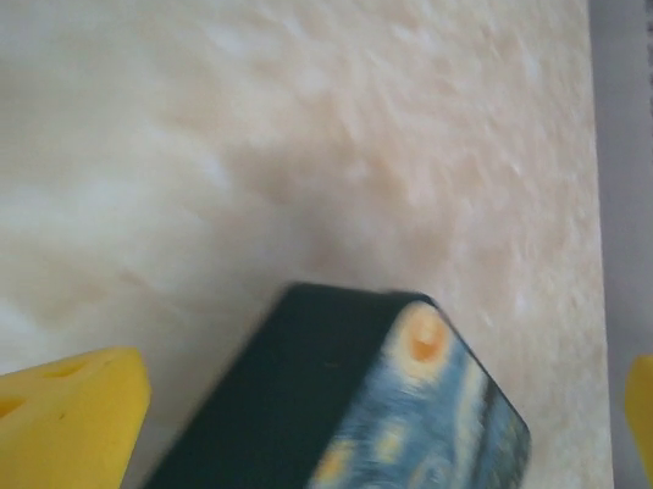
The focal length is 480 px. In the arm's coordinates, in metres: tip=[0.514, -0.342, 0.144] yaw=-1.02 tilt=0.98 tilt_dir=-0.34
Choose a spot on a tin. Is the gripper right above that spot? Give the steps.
Tin: pixel (366, 404)
Going straight down, the gripper lands at: (134, 314)
Error right in the image ≈ 0.043 m
Error up in the image ≈ -0.025 m
Image right, in the arm's axes = (cos(yaw), sin(yaw)) = (cos(-1.02), sin(-1.02)) = (0.523, -0.852)
Image up, in the arm's axes = (-sin(yaw), cos(yaw)) = (0.852, 0.523)
Move = error right · image right + error up · image up = 0.043 · (0.523, -0.852) + (-0.025) · (0.852, 0.523) = (0.001, -0.050) m
New position = tip + move = (0.514, -0.342) + (0.001, -0.050) = (0.515, -0.392) m
Distance to move = √(0.001² + (-0.050)²) = 0.050 m
Lined up (within 0.02 m)? 0.050 ≥ 0.02, so no
